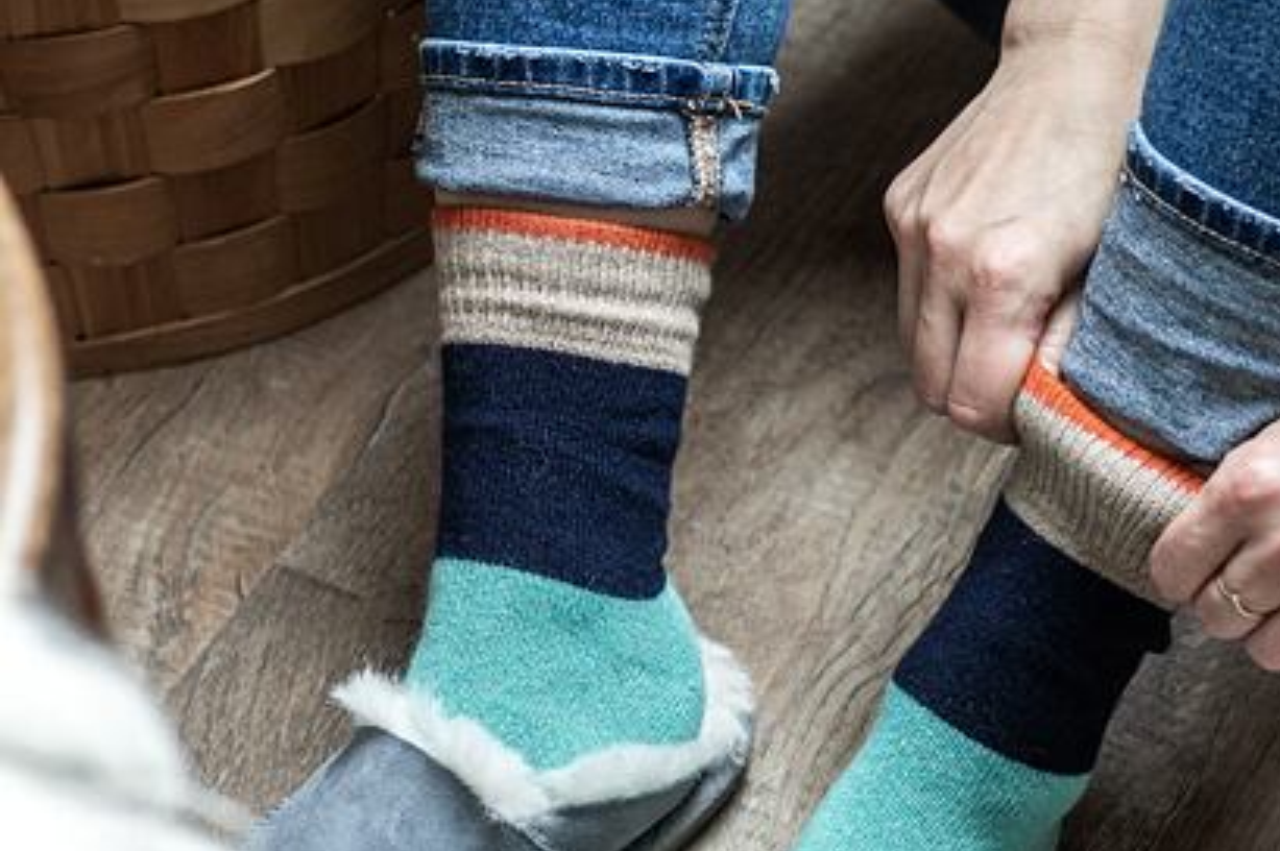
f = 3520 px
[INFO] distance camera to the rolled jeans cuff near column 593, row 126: 1.3 meters
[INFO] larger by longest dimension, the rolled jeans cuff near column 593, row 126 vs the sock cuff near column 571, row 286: The rolled jeans cuff
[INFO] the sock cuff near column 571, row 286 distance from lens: 1.3 meters
